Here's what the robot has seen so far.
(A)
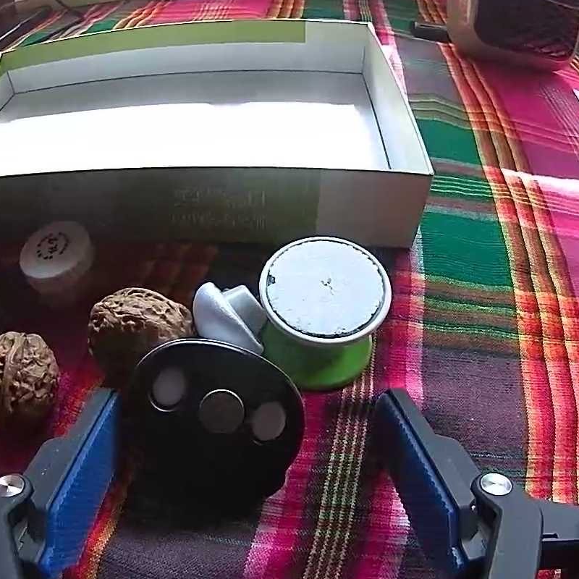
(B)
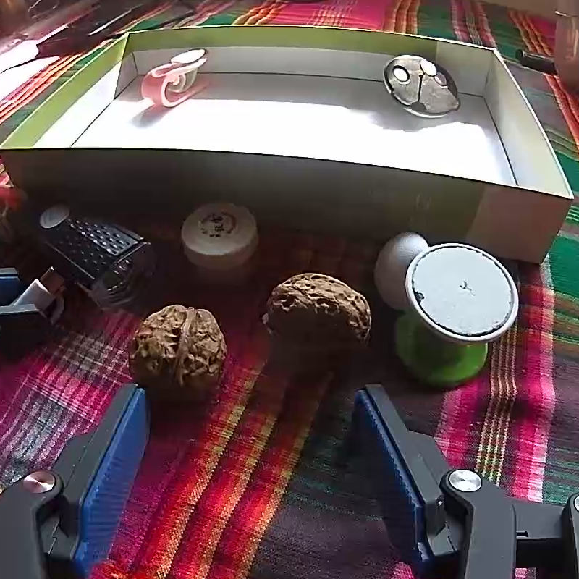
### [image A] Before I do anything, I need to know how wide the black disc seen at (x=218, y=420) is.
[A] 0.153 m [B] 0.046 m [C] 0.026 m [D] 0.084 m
[B] 0.046 m

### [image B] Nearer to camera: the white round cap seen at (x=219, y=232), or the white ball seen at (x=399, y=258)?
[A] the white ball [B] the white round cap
[A] the white ball

